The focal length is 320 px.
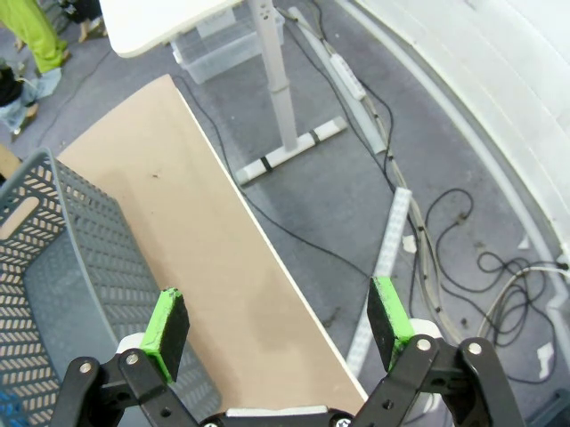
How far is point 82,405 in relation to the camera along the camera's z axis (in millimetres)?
66

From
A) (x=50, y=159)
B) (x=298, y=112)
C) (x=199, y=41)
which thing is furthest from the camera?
(x=199, y=41)

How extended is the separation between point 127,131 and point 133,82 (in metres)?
1.445

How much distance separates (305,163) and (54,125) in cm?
152.6

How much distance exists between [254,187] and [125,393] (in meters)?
1.223

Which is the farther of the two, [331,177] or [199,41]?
[199,41]

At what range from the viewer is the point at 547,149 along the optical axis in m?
0.878

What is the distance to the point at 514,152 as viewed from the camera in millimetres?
1076

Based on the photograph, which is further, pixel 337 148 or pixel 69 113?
pixel 69 113

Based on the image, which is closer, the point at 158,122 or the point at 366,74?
the point at 158,122

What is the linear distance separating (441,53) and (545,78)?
537mm

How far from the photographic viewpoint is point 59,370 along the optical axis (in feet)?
1.017

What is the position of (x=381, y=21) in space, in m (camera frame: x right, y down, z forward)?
(0.495, -1.020, 1.381)

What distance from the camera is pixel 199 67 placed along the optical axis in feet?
4.428

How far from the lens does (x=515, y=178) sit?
111.7 cm

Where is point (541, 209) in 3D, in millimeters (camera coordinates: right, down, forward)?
(1070, -49, 1042)

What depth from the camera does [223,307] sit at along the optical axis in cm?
31.0

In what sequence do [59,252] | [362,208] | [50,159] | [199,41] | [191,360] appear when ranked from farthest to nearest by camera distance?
[199,41], [362,208], [59,252], [191,360], [50,159]

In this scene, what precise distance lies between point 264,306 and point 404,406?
0.807 feet

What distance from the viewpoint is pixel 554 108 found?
0.754m

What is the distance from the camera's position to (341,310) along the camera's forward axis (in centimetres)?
113.9

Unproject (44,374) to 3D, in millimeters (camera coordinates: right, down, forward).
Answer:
(-299, 191, 290)

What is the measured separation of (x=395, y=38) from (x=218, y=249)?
1517mm
